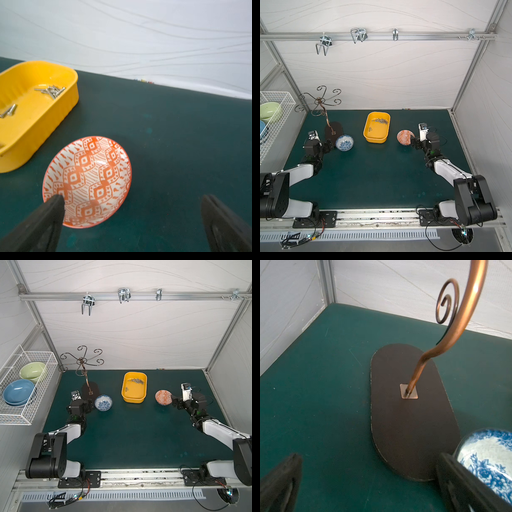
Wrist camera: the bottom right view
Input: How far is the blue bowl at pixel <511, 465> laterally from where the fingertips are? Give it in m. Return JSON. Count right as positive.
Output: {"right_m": 0.153}
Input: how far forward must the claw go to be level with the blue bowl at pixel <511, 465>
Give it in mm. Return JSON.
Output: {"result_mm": 36}
